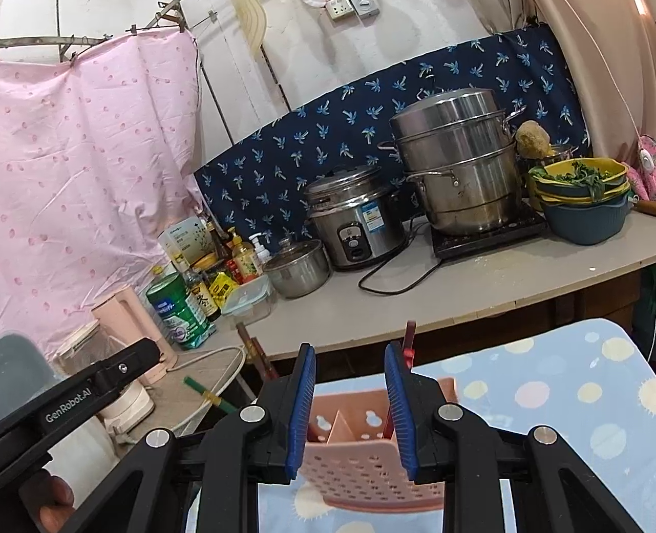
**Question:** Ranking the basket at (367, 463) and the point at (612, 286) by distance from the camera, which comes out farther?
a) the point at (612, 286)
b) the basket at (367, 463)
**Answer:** a)

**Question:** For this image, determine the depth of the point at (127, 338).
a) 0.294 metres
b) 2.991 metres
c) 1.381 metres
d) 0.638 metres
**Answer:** d)

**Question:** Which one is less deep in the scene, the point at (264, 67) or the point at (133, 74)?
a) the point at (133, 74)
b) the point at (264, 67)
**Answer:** a)

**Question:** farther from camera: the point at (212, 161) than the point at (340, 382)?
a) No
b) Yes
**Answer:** b)

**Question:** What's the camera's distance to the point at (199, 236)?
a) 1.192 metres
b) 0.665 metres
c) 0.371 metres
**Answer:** a)

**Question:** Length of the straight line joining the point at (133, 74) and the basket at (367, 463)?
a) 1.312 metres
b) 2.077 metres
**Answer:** a)

